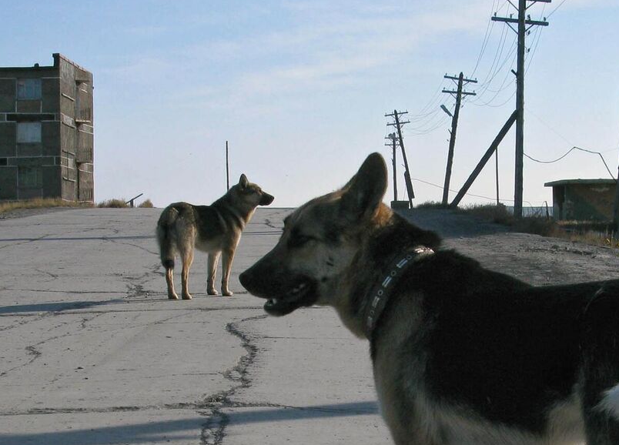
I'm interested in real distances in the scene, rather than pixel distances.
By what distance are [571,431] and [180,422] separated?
12.8 ft

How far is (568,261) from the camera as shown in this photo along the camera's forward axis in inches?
594

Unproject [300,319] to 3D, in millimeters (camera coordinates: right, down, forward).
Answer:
(-88, 999, 11922)

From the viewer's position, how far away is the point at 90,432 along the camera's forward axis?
6.93 metres

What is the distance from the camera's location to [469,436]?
4.03 m

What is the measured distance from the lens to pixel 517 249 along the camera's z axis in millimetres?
16658

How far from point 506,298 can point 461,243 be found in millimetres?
14359

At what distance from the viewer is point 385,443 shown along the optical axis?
672 centimetres

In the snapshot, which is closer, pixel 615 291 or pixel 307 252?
pixel 615 291

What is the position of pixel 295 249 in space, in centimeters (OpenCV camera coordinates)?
(-6, 12, 502)

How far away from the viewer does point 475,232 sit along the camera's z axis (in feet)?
75.2

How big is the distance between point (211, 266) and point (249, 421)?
25.9ft

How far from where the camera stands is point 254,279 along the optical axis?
16.7 feet

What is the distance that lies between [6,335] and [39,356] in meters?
1.17

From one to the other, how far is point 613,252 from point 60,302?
8.49 meters

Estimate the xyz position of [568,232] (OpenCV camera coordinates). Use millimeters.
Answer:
(5224, 186, 23021)

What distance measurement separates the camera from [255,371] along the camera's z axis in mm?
8876

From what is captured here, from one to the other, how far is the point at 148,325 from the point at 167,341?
1027mm

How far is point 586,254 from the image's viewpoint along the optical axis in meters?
16.5
